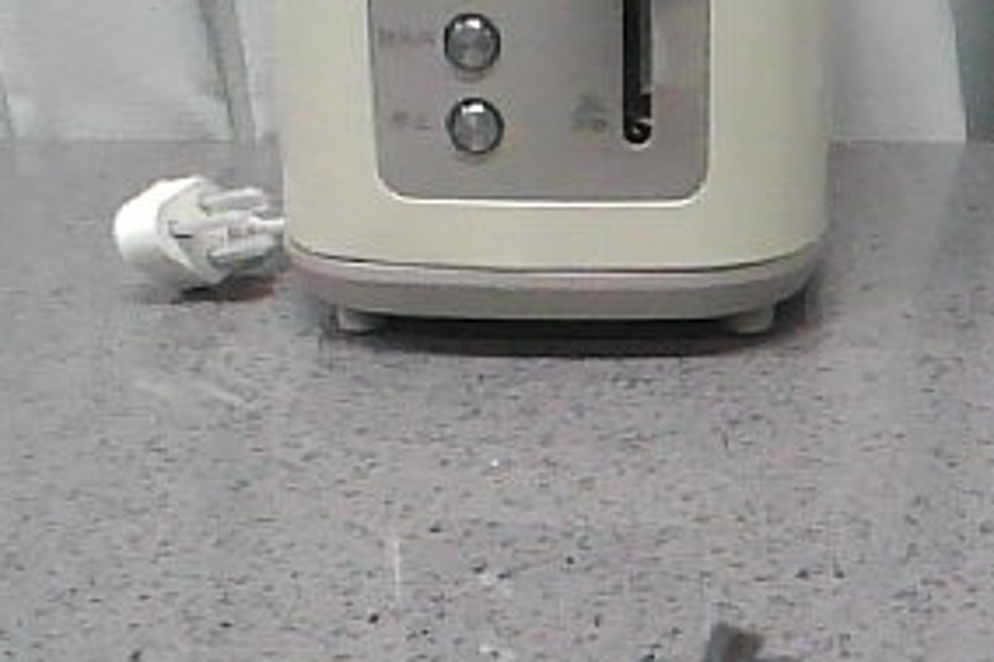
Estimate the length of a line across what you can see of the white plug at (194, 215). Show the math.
True size: about 3.2 cm
Opposite edges: (187, 176), (209, 286)
Apparent size = sqrt((209 - 187)^2 + (286 - 176)^2) = 112 px
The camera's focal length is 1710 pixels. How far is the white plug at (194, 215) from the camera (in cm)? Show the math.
Depth = focal length * true size / apparent size = 1710 * 3.2 / 112 = 48.9 cm
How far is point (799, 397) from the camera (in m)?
0.429
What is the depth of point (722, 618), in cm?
32.6
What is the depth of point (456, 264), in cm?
43.8
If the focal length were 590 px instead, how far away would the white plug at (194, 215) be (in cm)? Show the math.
Depth = focal length * true size / apparent size = 590 * 3.2 / 112 = 16.9 cm
